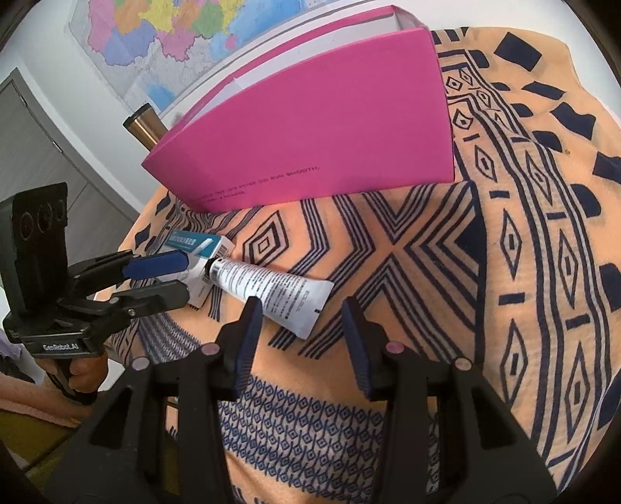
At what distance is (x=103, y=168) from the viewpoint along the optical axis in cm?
100.9

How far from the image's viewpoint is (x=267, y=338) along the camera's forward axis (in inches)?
5.52

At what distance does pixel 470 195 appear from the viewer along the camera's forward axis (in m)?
0.120

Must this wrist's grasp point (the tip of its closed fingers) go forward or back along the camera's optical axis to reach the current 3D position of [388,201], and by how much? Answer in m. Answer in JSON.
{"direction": "forward", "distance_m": 0.024}

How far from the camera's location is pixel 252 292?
14.8cm

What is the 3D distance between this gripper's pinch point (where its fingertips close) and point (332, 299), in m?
0.018

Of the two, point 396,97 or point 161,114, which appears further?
point 161,114

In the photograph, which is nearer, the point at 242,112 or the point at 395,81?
the point at 395,81

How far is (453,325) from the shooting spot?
0.299ft

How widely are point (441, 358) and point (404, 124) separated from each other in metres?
0.122

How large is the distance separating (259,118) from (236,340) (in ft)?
0.426

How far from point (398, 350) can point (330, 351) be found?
0.049 meters

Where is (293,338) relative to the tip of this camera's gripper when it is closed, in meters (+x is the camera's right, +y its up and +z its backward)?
(-0.006, -0.019, -0.003)

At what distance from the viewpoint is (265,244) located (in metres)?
0.193

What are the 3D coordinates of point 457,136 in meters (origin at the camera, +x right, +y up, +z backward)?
(0.132, 0.090, -0.155)

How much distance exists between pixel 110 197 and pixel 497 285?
1.625 m

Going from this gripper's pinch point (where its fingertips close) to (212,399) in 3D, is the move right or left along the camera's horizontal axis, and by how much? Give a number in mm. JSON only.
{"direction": "left", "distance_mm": 28}

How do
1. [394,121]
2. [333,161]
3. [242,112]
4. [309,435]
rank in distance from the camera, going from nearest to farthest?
[309,435], [394,121], [242,112], [333,161]

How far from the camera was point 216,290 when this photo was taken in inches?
7.51

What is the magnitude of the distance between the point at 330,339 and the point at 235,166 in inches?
5.91

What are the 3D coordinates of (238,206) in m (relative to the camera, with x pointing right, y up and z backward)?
(-0.065, 0.038, -0.241)

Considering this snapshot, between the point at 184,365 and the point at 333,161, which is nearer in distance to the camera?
the point at 184,365

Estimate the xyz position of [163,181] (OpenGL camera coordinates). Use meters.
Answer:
(-0.160, 0.072, -0.237)

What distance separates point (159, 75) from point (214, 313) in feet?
2.040

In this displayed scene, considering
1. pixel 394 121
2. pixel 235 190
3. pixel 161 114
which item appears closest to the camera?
pixel 394 121

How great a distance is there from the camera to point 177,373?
0.067 meters

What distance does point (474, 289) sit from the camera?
9.4 cm
